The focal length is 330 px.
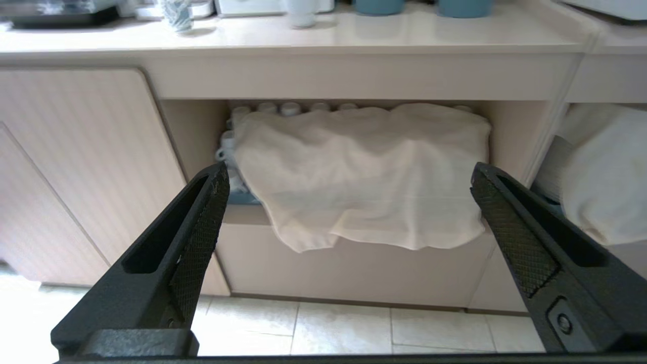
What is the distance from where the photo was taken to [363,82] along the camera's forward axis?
24.98 inches

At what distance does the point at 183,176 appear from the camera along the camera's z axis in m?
0.826

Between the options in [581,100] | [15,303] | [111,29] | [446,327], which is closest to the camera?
[581,100]

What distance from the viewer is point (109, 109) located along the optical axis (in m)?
0.718

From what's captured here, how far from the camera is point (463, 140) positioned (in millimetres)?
867

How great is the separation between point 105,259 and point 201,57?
86.6 cm

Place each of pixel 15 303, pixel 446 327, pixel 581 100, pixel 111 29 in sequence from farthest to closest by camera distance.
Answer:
pixel 15 303
pixel 446 327
pixel 111 29
pixel 581 100

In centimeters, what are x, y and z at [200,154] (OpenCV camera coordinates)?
(-33.9, -7.7, 90.2)

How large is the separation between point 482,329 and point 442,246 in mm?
413

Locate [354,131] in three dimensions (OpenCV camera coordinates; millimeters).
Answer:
(82, -138, 895)

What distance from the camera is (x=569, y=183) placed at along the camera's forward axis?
0.832 metres

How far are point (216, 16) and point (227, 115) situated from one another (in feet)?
1.057

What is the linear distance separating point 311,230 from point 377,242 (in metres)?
0.183

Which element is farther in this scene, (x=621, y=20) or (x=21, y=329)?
(x=21, y=329)

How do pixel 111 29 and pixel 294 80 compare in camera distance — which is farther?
pixel 111 29

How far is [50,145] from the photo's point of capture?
0.804 m

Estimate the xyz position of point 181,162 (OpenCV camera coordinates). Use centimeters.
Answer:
(-35.1, -5.0, 80.8)

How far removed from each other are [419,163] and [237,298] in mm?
809

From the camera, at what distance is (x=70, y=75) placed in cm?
67.5

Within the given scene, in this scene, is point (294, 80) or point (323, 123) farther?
point (323, 123)

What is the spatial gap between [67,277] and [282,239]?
937mm

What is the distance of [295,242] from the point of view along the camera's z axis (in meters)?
0.932

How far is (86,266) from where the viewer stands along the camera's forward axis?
1.163 m
